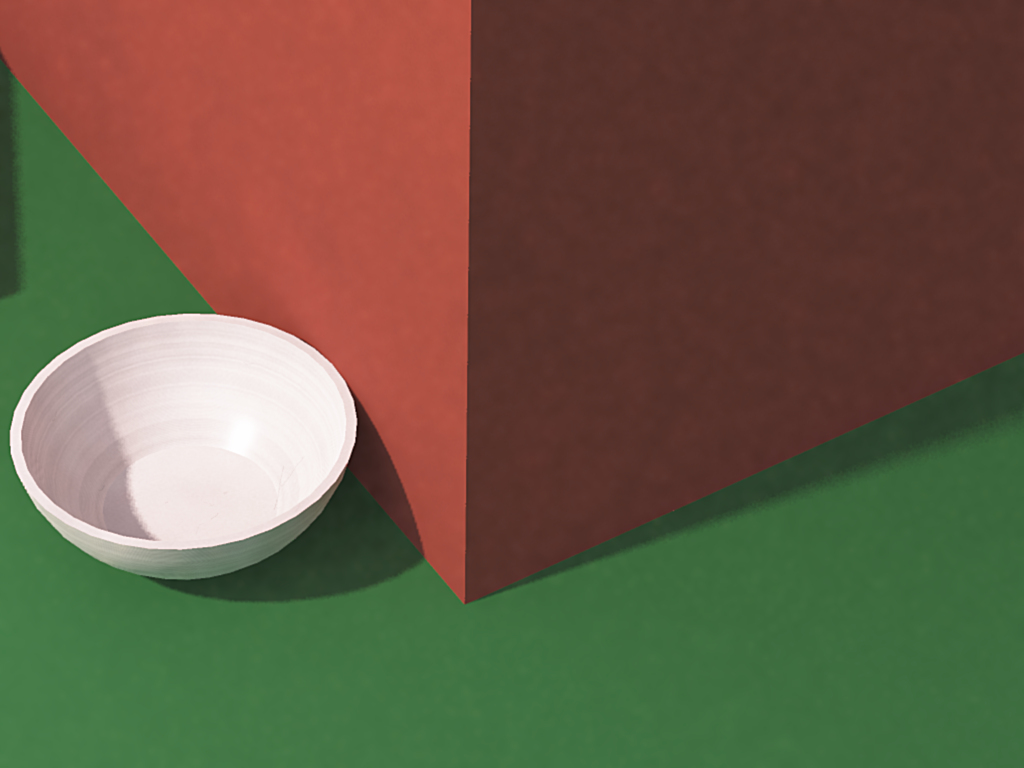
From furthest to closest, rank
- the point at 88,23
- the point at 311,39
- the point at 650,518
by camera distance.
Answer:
the point at 88,23 > the point at 650,518 > the point at 311,39

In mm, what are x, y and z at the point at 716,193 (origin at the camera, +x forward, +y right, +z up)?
(750, 55, 51)

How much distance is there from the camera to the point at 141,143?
892 mm

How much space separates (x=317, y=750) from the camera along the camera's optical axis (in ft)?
2.476

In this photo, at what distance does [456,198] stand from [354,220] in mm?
68

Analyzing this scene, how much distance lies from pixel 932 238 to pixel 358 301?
0.560 ft

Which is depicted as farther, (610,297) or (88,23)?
(88,23)

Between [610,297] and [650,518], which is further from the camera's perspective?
[650,518]

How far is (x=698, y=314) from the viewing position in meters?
0.777

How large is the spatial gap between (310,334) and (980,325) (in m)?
0.206

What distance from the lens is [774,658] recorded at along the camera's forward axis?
783 millimetres

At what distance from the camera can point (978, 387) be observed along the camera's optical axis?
0.869 meters

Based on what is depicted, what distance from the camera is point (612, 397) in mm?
777

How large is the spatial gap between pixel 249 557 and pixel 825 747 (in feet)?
0.547

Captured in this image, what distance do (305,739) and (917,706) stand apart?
16.9cm

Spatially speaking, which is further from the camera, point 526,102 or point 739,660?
point 739,660

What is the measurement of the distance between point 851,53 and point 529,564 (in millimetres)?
173

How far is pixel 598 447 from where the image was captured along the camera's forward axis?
2.583 feet

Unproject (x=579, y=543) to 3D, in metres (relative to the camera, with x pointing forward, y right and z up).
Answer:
(0.809, 0.020, -0.046)

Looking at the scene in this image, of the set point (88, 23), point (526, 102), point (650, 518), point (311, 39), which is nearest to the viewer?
point (526, 102)

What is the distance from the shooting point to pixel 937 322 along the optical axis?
2.770 ft

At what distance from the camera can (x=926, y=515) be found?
82.6 centimetres

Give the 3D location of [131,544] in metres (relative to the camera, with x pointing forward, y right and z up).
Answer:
(0.761, -0.104, -0.044)
